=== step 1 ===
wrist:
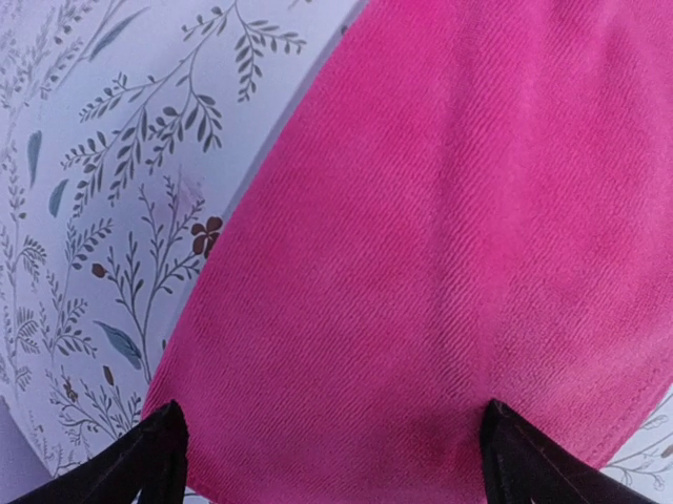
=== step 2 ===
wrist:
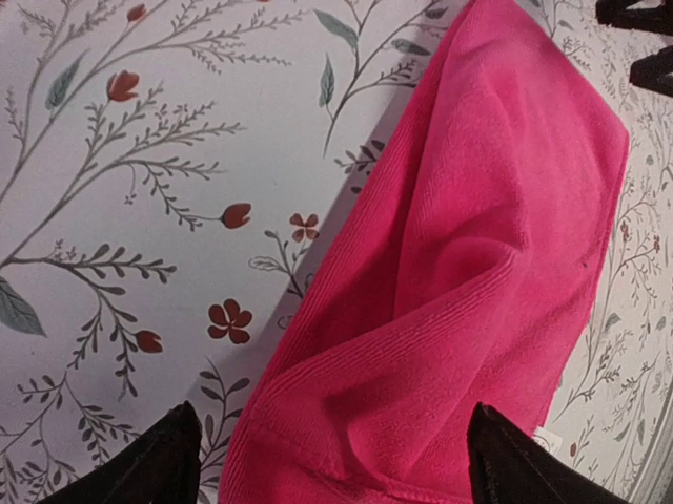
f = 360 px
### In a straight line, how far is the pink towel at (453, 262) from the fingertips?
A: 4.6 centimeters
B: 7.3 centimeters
B

